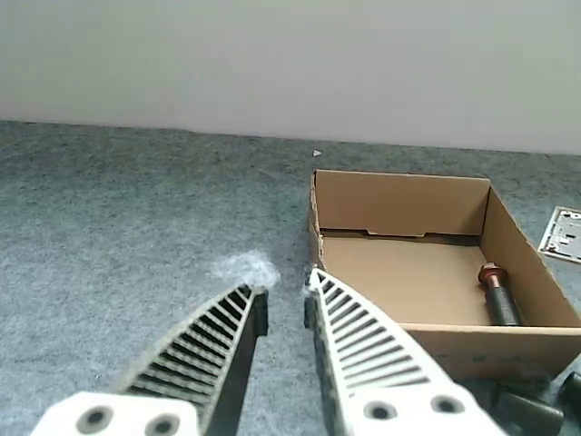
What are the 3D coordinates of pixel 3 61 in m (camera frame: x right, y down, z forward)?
(-0.302, -0.165, 0.429)

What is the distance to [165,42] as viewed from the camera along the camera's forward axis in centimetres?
42.1

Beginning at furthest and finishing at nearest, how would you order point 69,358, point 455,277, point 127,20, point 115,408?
point 127,20 > point 455,277 > point 69,358 > point 115,408

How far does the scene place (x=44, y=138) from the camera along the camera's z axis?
1.447ft

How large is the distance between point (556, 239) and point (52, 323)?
1.374 feet

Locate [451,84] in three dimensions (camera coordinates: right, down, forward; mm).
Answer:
(177, -147, 453)

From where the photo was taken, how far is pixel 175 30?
16.27 inches

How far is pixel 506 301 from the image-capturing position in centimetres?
29.0

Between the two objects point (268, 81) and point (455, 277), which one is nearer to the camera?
point (455, 277)

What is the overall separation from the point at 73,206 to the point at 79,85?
165 mm

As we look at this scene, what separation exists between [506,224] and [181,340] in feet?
0.976

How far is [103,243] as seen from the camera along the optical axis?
327mm

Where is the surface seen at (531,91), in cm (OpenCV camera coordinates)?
(26.9, -14.2, 45.9)

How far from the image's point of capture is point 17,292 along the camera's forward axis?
285 millimetres

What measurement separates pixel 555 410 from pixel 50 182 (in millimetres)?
429

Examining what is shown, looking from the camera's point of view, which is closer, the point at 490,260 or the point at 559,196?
the point at 490,260

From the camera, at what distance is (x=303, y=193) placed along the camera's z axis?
0.402m

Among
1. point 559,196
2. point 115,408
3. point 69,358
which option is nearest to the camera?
point 115,408

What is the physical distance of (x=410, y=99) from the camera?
0.462 m

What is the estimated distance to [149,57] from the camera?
0.429 metres

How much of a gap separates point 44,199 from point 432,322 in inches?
13.34

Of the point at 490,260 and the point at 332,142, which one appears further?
the point at 332,142

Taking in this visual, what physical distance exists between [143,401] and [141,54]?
42.7 centimetres
